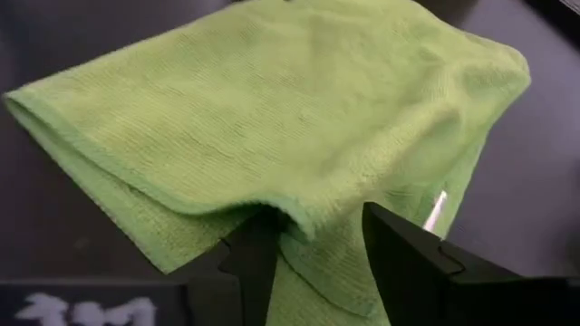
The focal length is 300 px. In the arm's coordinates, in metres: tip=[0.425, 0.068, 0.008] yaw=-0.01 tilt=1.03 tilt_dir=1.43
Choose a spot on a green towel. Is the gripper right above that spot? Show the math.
Green towel: pixel (309, 107)
Spot straight below the gripper: (319, 215)
Error right in the picture ≈ 0.002 m
Error up in the picture ≈ 0.075 m
Picture right, in the arm's axes = (cos(yaw), sin(yaw)) = (cos(-0.01), sin(-0.01)) = (1.000, -0.010)
Picture up, in the arm's axes = (-sin(yaw), cos(yaw)) = (0.010, 1.000)
Move = error right × picture right + error up × picture up = 0.002 × (1.000, -0.010) + 0.075 × (0.010, 1.000) = (0.003, 0.075) m
Target = tip + move = (0.425, 0.068) + (0.003, 0.075) = (0.428, 0.143) m
Length of the move = √(0.003² + 0.075²) = 0.075 m
Lined up (within 0.02 m)? 0.075 ≥ 0.02, so no
